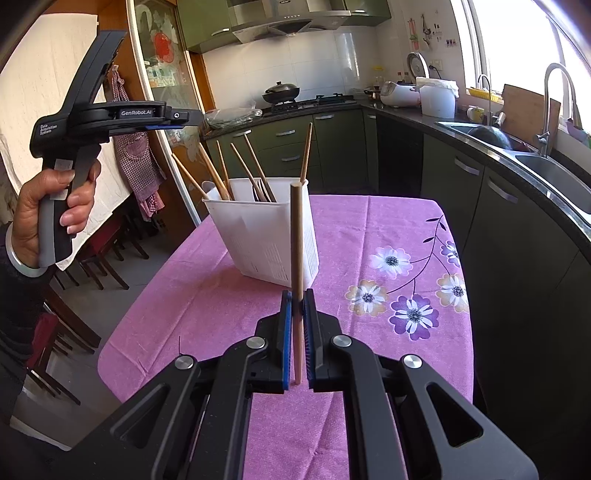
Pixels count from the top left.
Can you tell me which is farther away, the point at 336,387 or the point at 410,95? Use a full sentence.

Depth comparison of the point at 336,387 and the point at 410,95: the farther is the point at 410,95.

closer one? the point at 433,161 / the point at 190,226
Use a full sentence.

Looking at the point at 433,161 and the point at 190,226, what sits nearer the lens is the point at 433,161.

camera to the point at 116,283 longer than camera to the point at 361,234? Yes or no?

yes

What's the range from the camera to the point at 322,111? Round it. Use a full sentence.

From the viewpoint of this photo, the point at 322,111 is 151 centimetres away.

